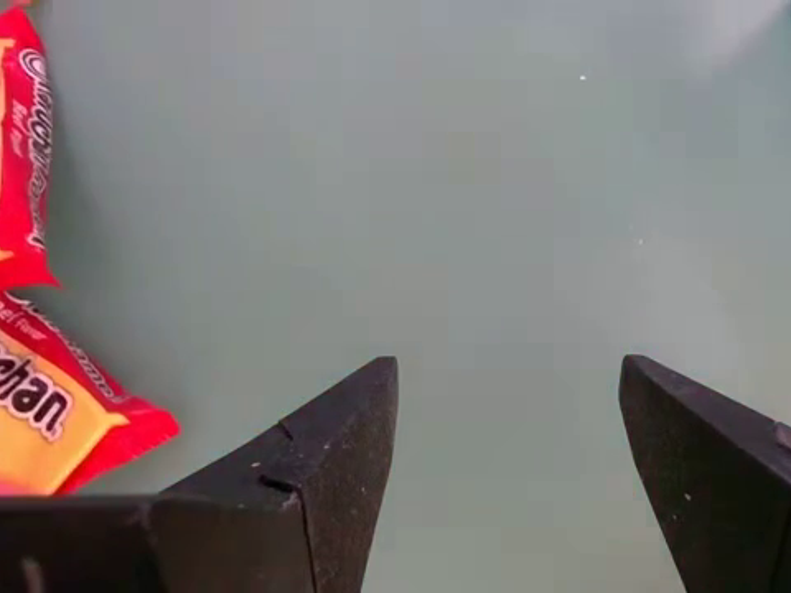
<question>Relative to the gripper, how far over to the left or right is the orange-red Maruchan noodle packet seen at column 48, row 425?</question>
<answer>14.4 cm left</answer>
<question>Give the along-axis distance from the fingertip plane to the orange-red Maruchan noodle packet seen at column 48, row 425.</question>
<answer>4.6 cm</answer>
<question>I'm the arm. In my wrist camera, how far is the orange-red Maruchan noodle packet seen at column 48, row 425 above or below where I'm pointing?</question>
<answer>4.1 cm down</answer>
